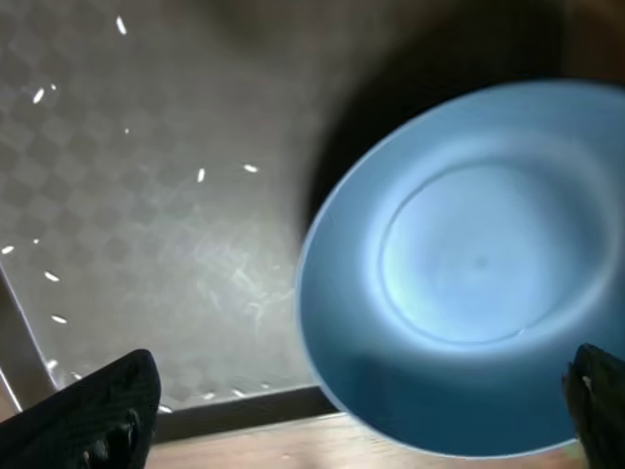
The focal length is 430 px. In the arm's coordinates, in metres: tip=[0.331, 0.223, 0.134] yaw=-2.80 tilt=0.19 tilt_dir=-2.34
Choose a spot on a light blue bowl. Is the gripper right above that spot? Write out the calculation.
Light blue bowl: at (523, 237)
Spot straight below the gripper: (316, 226)
Gap right in the picture ≈ 0.122 m
Gap up in the picture ≈ -0.024 m
Picture right, in the arm's axes = (cos(yaw), sin(yaw)) = (cos(-2.80), sin(-2.80)) = (-0.942, -0.335)
Picture up, in the arm's axes = (-sin(yaw), cos(yaw)) = (0.335, -0.942)
Move = gap right × picture right + gap up × picture up = 0.122 × (-0.942, -0.335) + (-0.024) × (0.335, -0.942) = (-0.123, -0.018) m
New position = tip + move = (0.331, 0.223) + (-0.123, -0.018) = (0.208, 0.205) m
Length of the move = √((-0.123)² + (-0.018)²) = 0.124 m
Lined up (within 0.02 m)? 0.124 ≥ 0.02, so no
